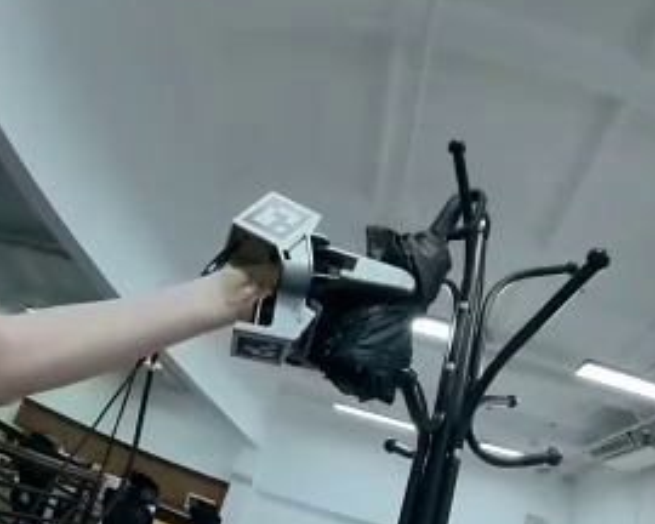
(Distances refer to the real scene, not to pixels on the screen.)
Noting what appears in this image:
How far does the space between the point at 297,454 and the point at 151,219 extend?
4.37m

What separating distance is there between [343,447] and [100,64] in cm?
570.9

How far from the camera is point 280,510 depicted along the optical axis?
493.1 cm

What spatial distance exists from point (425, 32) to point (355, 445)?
18.106 ft

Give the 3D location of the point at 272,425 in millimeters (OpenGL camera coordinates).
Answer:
(-990, -2736, -5781)

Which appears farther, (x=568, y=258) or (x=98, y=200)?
(x=568, y=258)

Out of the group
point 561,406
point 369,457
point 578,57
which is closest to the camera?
point 578,57

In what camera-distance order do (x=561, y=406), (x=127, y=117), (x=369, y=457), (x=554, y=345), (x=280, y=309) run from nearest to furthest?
(x=280, y=309)
(x=127, y=117)
(x=554, y=345)
(x=561, y=406)
(x=369, y=457)

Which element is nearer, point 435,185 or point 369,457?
point 435,185

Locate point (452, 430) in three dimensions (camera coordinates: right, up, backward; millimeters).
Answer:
(140, -186, -362)

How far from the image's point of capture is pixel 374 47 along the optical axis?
2.51m

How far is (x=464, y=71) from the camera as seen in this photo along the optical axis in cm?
241.5

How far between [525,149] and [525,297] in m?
1.55

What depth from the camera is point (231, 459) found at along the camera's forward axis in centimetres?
534.7

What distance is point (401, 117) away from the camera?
2797 millimetres

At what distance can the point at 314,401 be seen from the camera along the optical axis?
19.457ft

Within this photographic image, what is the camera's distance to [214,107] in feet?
10.54

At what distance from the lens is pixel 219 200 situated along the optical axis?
378.6 cm

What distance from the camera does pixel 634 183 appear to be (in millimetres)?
2300

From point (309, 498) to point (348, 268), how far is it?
5.93 metres

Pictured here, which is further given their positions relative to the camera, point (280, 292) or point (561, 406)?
point (561, 406)

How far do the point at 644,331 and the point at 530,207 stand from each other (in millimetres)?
1953

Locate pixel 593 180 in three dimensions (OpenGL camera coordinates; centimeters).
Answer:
(200.0, 73.5, -245.8)
